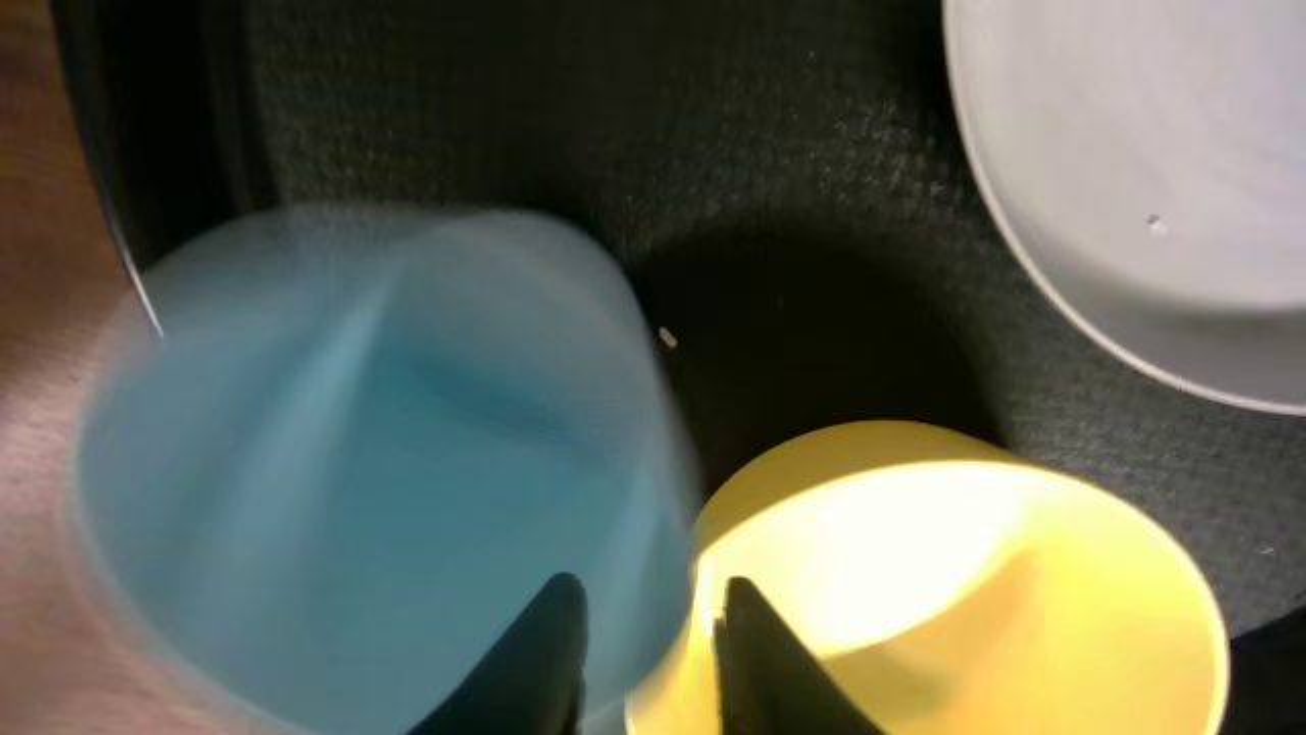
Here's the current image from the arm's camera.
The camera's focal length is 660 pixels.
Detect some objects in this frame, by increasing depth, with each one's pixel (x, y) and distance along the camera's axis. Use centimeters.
1. white plate: [1143, 164], 14.0 cm
2. black tray: [784, 188], 14.7 cm
3. yellow cup: [943, 580], 17.5 cm

